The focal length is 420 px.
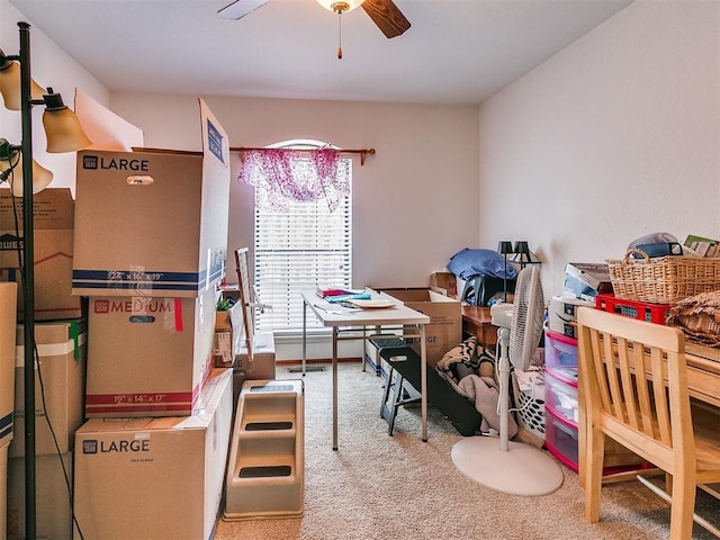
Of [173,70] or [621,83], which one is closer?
[621,83]

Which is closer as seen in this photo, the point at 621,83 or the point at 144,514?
the point at 144,514

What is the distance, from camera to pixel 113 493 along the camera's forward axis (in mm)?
1491

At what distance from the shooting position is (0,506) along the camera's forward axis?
1.38 metres

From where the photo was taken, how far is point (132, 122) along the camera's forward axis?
155 inches

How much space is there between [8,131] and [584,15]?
3.59 meters

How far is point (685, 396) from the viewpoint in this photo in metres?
1.37

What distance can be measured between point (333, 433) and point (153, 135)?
3.22 m

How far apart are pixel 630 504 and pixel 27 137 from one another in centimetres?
282

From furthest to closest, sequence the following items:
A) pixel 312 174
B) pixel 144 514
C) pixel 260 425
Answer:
1. pixel 312 174
2. pixel 260 425
3. pixel 144 514

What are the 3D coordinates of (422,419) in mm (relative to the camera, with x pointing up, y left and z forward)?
(-901, -378, 2562)

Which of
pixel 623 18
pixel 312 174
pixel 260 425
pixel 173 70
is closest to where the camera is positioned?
pixel 260 425

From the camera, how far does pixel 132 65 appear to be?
3367mm

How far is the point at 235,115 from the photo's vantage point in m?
4.10

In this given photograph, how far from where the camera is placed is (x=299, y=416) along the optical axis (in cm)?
209

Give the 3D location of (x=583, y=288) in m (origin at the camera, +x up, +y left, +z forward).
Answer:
(-0.10, -1.24, 2.36)

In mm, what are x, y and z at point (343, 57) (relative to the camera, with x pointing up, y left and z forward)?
(1623, 125, 3244)

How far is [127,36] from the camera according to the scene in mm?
2895

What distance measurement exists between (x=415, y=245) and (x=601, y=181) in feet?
6.42

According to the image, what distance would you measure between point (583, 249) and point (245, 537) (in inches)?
106

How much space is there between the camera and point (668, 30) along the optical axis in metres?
2.30

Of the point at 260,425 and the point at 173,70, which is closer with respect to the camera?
the point at 260,425

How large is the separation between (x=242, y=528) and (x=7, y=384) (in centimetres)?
105
